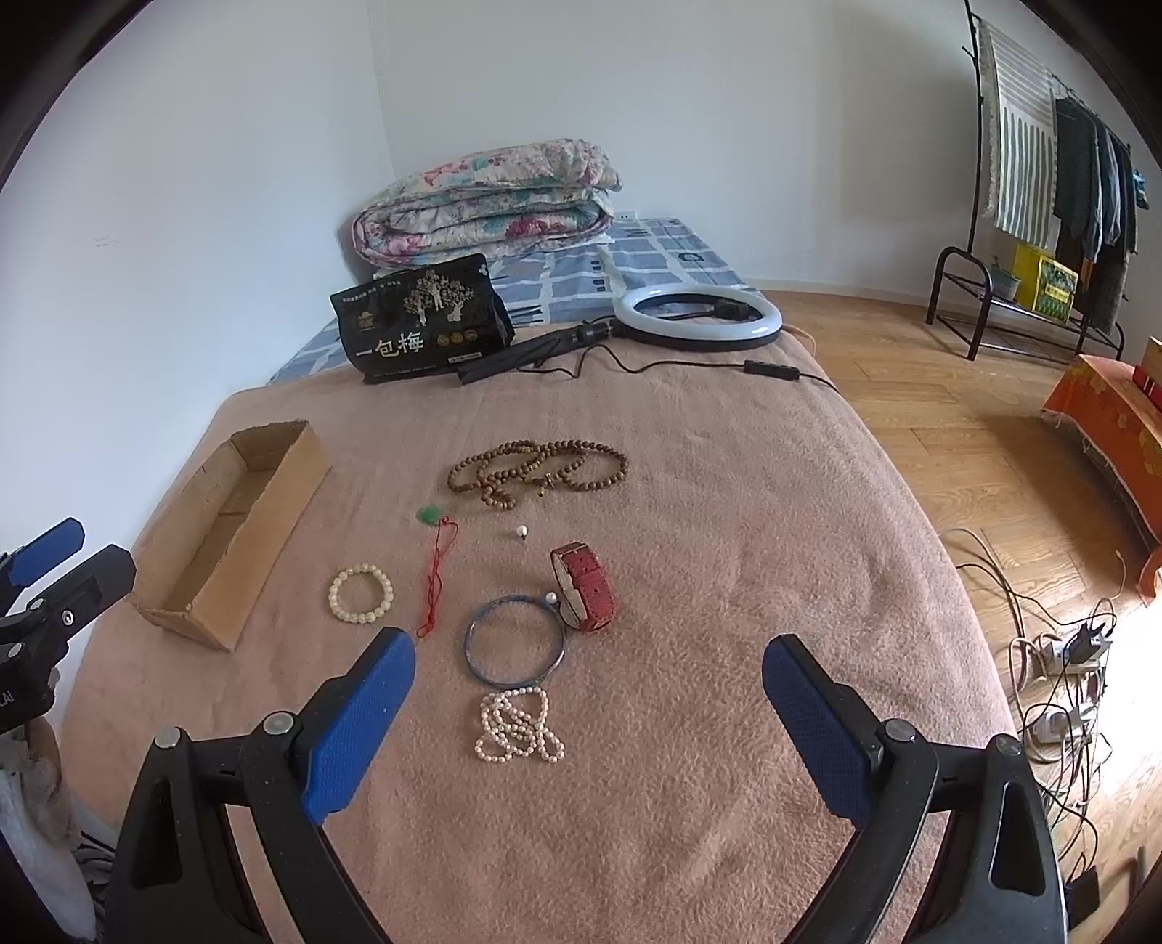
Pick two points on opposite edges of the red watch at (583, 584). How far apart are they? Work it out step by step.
Physical size: about 5.5 cm
Edge pixels: (576, 542), (592, 630)
Size in pixels = sqrt((592 - 576)^2 + (630 - 542)^2) = 89 px
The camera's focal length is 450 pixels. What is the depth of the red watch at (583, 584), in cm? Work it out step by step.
Distance = focal length * physical size / size in pixels = 450 * 5.5 / 89 = 27.8 cm
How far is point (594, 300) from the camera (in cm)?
74.5
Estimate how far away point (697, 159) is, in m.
1.216
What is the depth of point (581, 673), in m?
0.265
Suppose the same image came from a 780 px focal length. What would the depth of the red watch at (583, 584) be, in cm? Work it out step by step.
Distance = focal length * physical size / size in pixels = 780 * 5.5 / 89 = 48.2 cm
